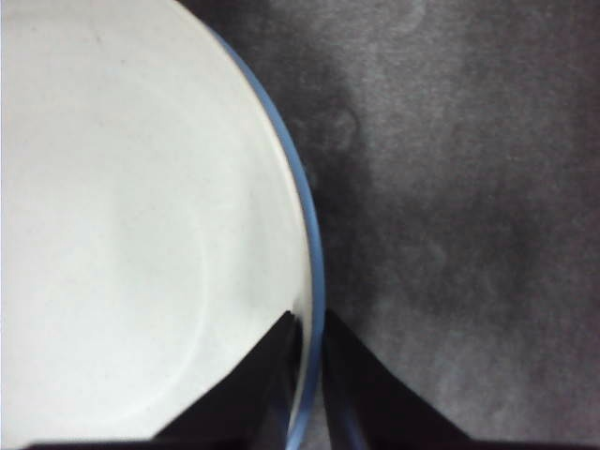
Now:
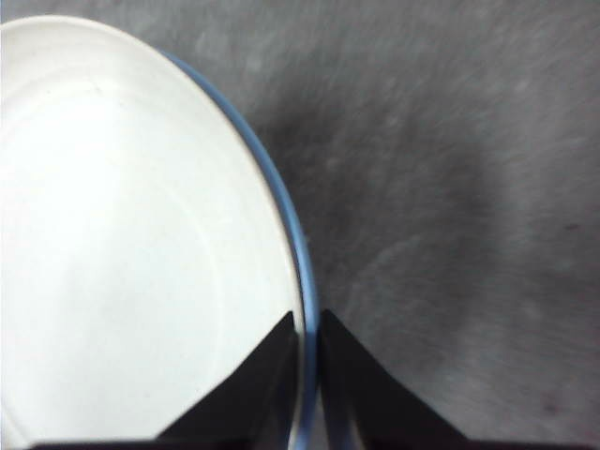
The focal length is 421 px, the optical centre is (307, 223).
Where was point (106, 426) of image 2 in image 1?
out of view
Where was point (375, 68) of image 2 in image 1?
out of view
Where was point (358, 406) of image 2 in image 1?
on the gripper
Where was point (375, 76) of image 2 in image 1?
out of view
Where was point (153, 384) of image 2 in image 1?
out of view
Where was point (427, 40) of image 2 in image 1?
out of view
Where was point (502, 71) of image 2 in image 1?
out of view
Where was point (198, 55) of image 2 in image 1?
out of view
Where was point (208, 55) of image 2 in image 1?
out of view
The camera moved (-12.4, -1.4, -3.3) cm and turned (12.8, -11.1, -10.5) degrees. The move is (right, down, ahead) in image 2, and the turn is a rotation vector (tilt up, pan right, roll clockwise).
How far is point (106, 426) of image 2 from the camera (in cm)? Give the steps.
Same point in image 1: out of view, so can't triangulate
Estimated depth ≈ 17.0 cm
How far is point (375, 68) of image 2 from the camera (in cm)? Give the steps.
Same point in image 1: out of view, so can't triangulate
Estimated depth ≈ 27.3 cm
